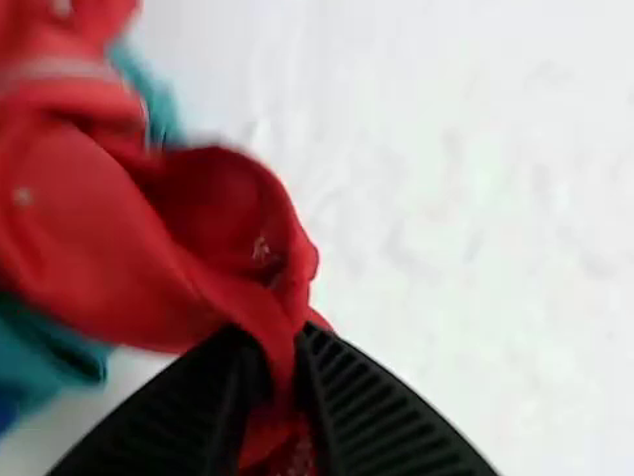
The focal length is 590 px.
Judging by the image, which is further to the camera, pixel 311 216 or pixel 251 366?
pixel 311 216

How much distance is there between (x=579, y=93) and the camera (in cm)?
25.8

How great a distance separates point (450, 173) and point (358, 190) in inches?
1.59

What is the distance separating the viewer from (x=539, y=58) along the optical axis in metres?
0.26

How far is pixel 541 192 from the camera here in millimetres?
259

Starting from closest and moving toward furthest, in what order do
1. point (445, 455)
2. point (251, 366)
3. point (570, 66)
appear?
point (445, 455) < point (251, 366) < point (570, 66)

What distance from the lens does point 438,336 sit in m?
0.26

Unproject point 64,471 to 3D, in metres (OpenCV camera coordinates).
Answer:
(-0.036, 0.033, 0.084)

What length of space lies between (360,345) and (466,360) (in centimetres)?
4.6

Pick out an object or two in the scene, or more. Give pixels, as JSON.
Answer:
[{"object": "red shirt", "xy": [90, 195]}]

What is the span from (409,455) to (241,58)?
0.703 ft

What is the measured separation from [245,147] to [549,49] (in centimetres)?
13.8

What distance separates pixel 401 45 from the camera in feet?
0.85

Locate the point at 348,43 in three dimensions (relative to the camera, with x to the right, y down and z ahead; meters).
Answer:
(0.014, -0.085, 0.262)

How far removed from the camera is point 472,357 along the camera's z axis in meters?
0.26

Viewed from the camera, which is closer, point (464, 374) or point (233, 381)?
point (233, 381)

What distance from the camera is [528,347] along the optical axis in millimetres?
260

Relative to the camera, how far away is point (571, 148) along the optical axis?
0.26 meters
